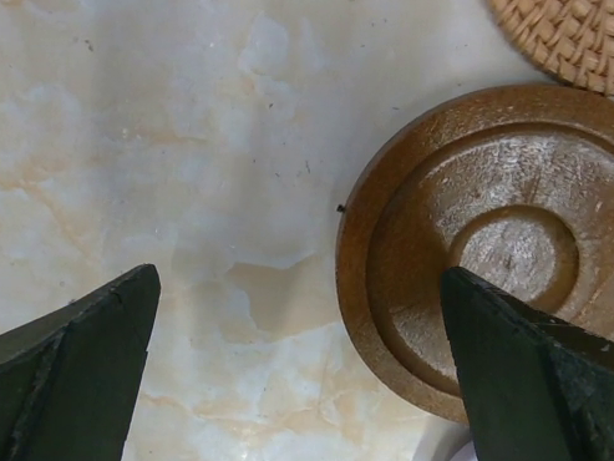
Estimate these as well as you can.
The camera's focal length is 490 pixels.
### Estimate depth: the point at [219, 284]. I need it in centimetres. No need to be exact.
16 cm from the camera.

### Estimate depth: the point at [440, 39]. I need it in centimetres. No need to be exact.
14 cm from the camera.

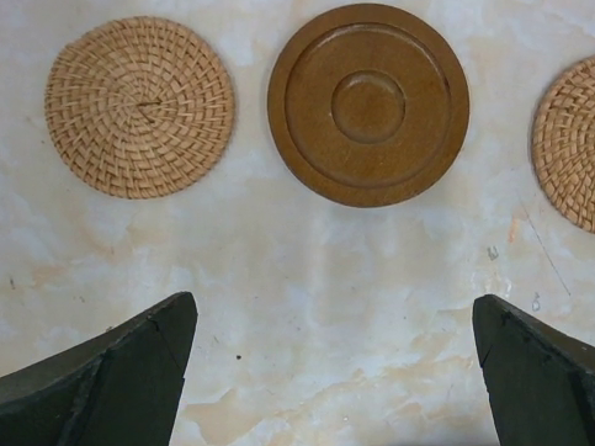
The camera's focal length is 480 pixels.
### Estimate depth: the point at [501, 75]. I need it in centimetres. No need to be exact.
27 cm from the camera.

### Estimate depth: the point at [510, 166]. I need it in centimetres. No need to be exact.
27 cm from the camera.

